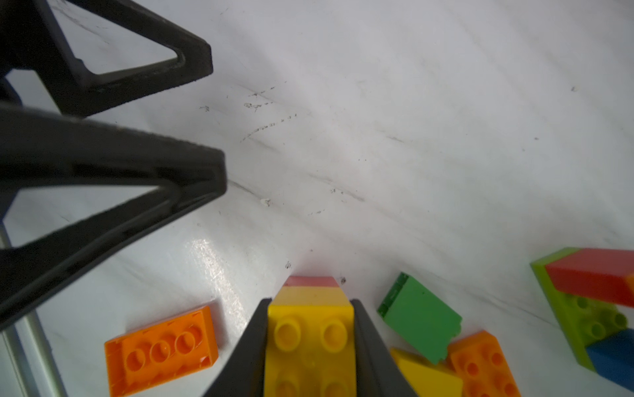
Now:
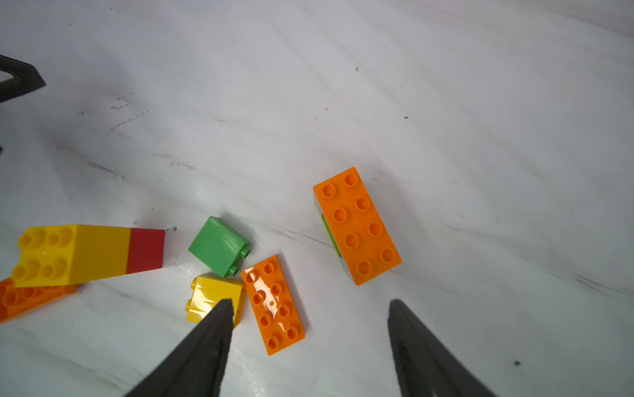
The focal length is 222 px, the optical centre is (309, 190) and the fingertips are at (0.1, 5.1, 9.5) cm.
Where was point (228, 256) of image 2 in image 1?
[443, 337]
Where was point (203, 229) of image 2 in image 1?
[399, 293]
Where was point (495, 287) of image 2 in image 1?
out of view
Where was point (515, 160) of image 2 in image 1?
out of view
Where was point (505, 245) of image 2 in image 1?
out of view
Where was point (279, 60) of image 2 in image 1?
[466, 66]
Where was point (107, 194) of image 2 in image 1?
[248, 224]
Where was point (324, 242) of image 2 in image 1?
[547, 320]
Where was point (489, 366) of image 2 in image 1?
out of view
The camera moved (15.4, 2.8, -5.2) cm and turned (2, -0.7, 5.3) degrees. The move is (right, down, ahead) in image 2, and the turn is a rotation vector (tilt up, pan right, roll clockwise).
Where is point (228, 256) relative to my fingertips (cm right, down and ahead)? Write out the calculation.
Same point in image 1: (443, 337)
Lens distortion: small
With the camera's turn undone = (443, 337) rotated by (-2, 0.7, -5.3) degrees = (464, 336)
Disparity in x = 464 - 228 = 236 px
Pixels from centre = 464 - 309 = 155 px
Depth = (focal length * move right - pixels from centre * move ahead) / disparity = (222 * 15.4 - 155 * (-5.2)) / 236 = (3418.8 - (-806)) / 236 = 4224.8 / 236 = 17.9 cm
Right of the camera ≈ -6.5 cm
Down from the camera ≈ 4.9 cm
Offset = (right, down, depth) - fingertips = (-6.5, 4.9, 17.9) - (0.1, 5.1, 9.5) = (-6.6, -0.2, 8.4) cm
Between the fingers? no
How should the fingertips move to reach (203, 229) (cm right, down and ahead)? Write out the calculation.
Same point in image 1: (399, 293)
Lens distortion: small
With the camera's turn undone = (399, 293) rotated by (-2, 0.7, -5.3) degrees = (413, 294)
Disparity in x = 413 - 203 = 210 px
Pixels from centre = 413 - 309 = 104 px
Depth = (focal length * move right - pixels from centre * move ahead) / disparity = (222 * 15.4 - 104 * (-5.2)) / 210 = (3418.8 - (-540.8)) / 210 = 3959.6 / 210 = 18.9 cm
Right of the camera ≈ -9.0 cm
Down from the camera ≈ 3.1 cm
Offset = (right, down, depth) - fingertips = (-9.0, 3.1, 18.9) - (0.1, 5.1, 9.5) = (-9.1, -2.0, 9.4) cm
Between the fingers? no
